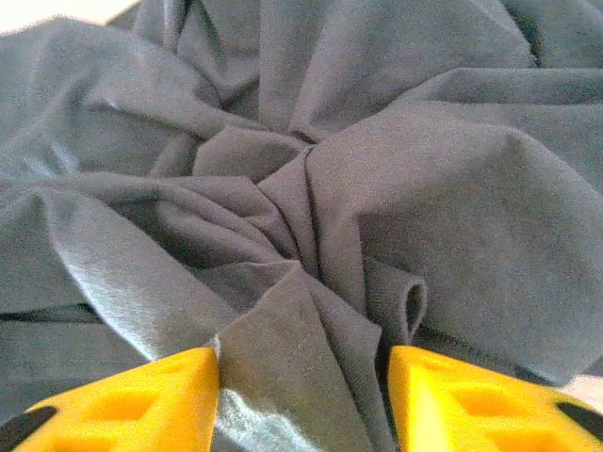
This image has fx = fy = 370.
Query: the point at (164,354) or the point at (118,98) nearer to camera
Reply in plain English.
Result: The point at (164,354) sits closer.
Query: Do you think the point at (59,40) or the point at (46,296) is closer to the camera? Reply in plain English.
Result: The point at (46,296), by the look of it.
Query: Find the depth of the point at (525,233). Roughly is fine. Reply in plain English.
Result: It's roughly 11 centimetres from the lens.
